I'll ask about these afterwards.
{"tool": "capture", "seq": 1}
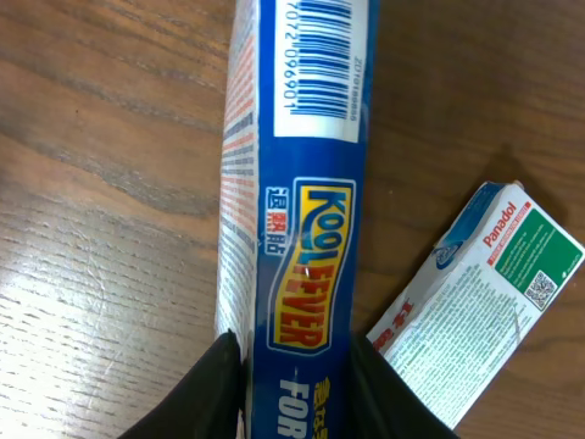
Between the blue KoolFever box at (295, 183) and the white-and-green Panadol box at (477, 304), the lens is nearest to the blue KoolFever box.
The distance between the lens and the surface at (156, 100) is 16.7 cm.
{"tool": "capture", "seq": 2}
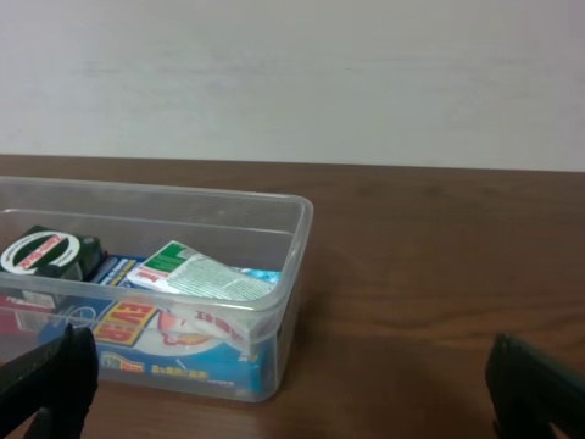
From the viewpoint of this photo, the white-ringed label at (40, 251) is 31.1 cm away.
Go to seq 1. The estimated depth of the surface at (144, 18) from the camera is 16.3 cm.
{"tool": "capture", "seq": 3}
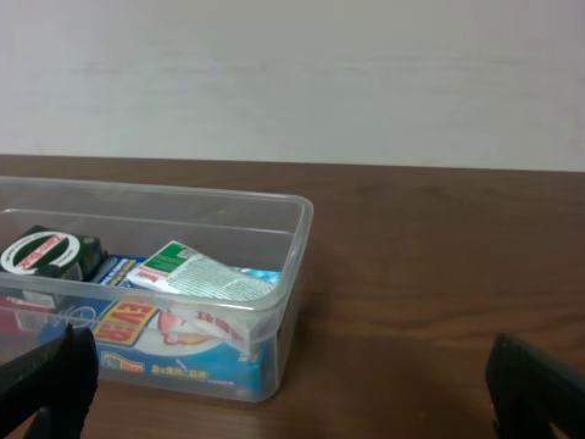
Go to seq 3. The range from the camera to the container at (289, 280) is 23.7 cm.
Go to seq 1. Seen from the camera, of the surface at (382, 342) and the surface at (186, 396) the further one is the surface at (382, 342).
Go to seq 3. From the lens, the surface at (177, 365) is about 26.5 cm away.
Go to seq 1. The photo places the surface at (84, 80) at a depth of 16.2 cm.
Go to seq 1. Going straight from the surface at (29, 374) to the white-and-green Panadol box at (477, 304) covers 19.7 cm.
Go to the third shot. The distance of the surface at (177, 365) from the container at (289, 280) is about 10.1 cm.
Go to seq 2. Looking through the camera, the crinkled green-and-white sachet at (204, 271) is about 29.7 cm away.
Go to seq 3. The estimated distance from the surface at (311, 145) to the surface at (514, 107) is 28.1 cm.
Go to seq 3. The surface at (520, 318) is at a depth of 33.0 cm.
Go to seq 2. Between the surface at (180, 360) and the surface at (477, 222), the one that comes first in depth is the surface at (180, 360).
